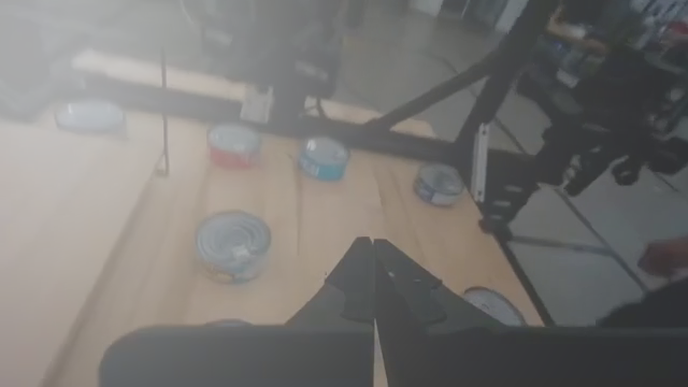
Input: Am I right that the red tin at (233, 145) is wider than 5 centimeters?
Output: yes
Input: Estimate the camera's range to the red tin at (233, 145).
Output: 53.2 centimeters
